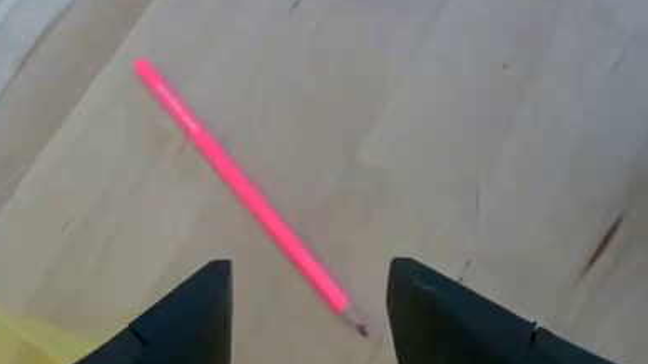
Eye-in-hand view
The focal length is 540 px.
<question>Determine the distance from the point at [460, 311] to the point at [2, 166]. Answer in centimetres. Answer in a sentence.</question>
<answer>The distance is about 25.2 centimetres.</answer>
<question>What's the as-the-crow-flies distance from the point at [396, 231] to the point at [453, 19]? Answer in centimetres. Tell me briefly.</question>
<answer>Roughly 10.4 centimetres in a straight line.</answer>
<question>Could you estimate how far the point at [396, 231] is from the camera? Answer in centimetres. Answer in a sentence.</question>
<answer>It's 22.4 centimetres away.</answer>
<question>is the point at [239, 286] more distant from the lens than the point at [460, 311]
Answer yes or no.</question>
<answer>Yes.</answer>
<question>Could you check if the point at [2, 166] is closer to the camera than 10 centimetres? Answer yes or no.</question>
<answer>No.</answer>
